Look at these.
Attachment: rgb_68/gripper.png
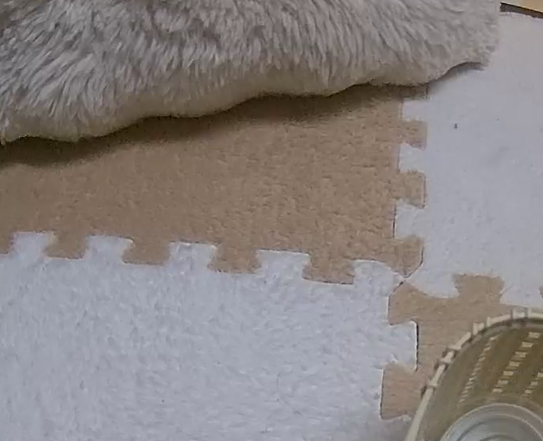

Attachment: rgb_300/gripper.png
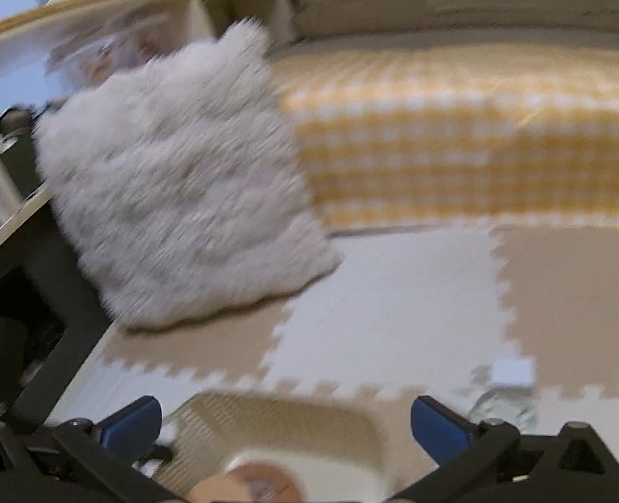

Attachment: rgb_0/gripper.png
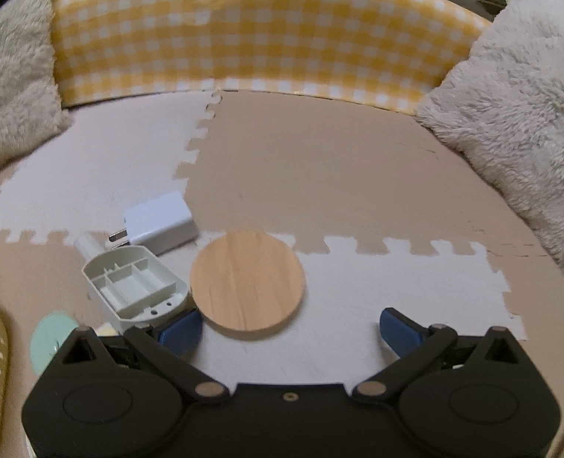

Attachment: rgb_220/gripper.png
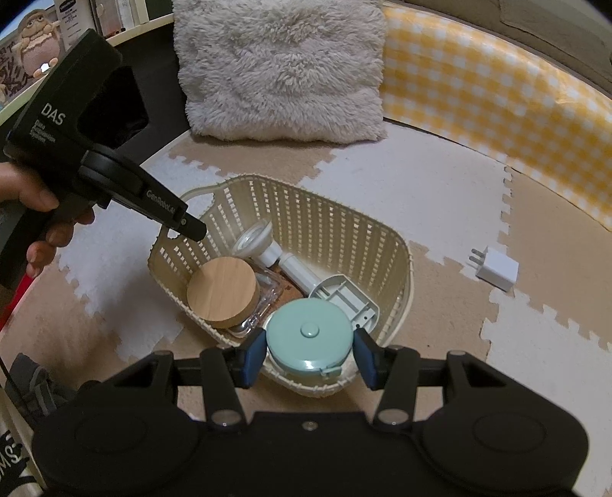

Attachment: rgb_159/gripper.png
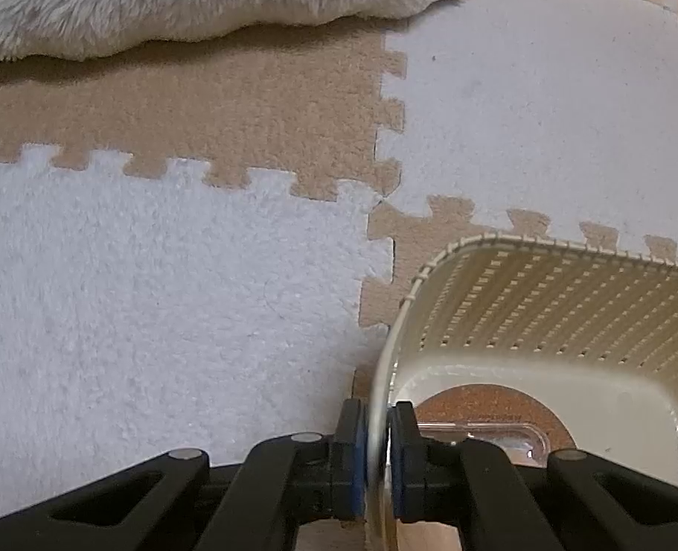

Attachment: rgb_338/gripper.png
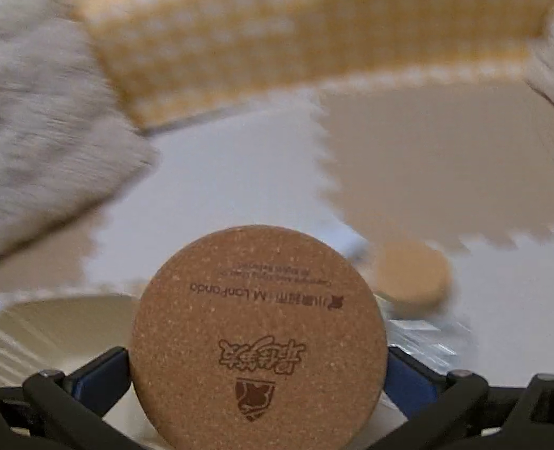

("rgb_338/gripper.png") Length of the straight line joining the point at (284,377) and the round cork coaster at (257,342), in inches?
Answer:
0.6
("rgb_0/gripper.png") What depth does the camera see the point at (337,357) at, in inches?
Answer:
5.6
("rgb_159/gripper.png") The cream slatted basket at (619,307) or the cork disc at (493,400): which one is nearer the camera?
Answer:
cream slatted basket
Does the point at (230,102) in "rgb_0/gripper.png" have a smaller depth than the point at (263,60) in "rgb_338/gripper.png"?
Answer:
Yes.
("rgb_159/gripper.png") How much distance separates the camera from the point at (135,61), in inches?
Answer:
12.5
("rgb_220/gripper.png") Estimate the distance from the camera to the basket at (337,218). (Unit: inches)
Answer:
9.4
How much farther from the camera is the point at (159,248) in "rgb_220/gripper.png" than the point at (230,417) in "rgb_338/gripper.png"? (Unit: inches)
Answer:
4.0
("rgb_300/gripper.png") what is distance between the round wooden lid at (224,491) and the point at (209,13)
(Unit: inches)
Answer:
59.9
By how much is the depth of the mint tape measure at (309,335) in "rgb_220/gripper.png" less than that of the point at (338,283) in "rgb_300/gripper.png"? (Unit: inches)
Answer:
15.6
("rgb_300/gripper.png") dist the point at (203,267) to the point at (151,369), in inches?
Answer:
6.5
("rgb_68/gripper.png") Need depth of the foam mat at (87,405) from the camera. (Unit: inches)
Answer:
9.8
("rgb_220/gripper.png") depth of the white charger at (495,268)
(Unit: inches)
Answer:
10.6
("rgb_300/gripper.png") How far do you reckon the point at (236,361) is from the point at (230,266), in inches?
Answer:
4.7
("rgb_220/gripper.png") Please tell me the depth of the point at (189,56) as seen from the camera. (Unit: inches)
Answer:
13.8
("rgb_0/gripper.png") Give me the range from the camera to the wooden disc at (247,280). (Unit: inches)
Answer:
5.8
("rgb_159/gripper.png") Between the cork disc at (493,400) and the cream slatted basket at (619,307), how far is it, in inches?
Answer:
2.8
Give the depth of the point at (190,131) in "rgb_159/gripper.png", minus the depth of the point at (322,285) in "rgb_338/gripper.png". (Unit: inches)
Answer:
6.6
